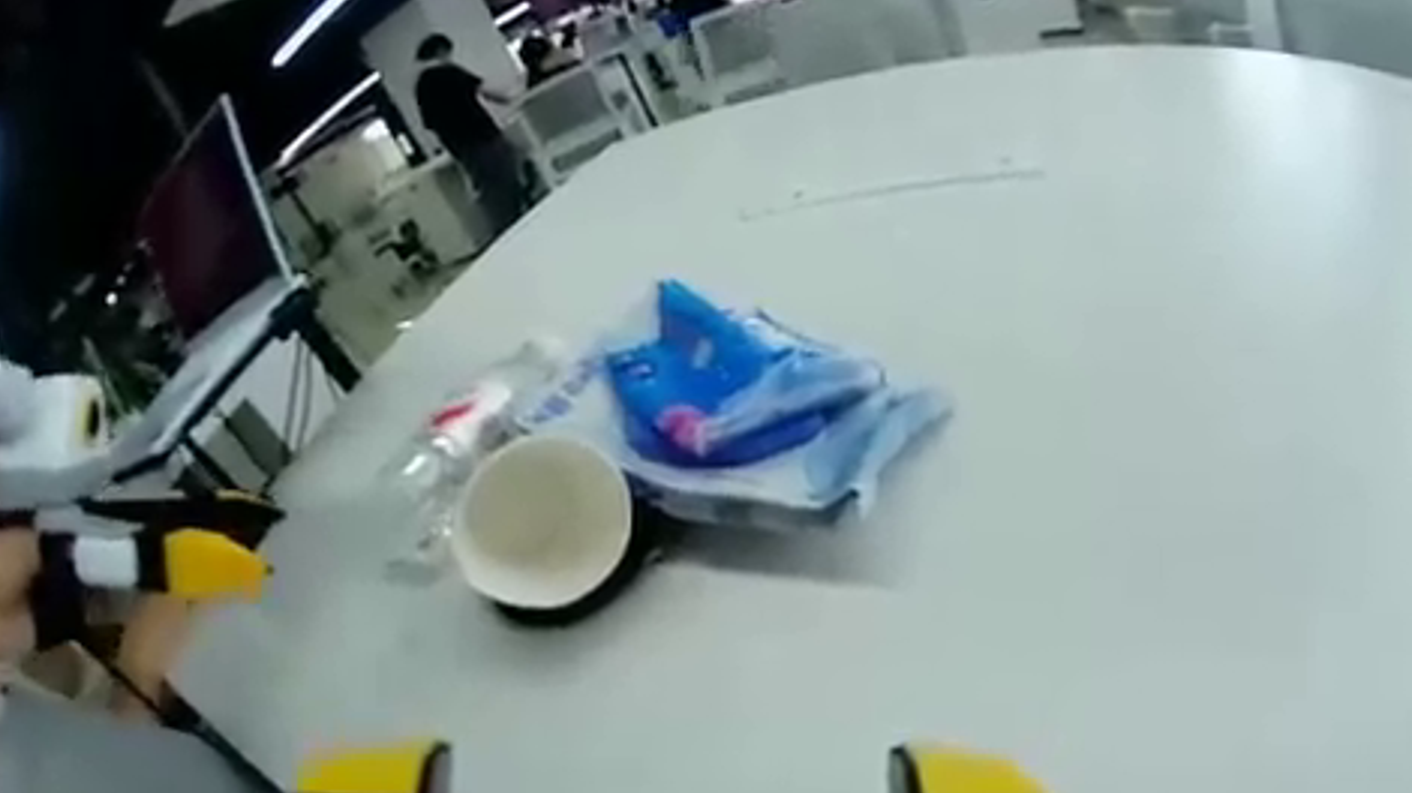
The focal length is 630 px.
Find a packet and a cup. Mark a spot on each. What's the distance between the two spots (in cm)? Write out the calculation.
Packet: pixel (758, 398), depth ~ 26.2 cm
Cup: pixel (542, 527), depth ~ 27.0 cm
Difference in the image plane ~ 10.8 cm
Depth difference = 27.0 - 26.2 = 0.8 cm
Total distance = sqrt(difference in the image plane**2 + depth difference**2) = sqrt(10.8**2 + 0.8**2) = 10.8 cm
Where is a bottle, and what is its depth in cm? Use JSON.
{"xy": [461, 443], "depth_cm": 35.7}
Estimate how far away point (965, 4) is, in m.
2.014
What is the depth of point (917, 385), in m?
0.299
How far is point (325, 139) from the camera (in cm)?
448.8
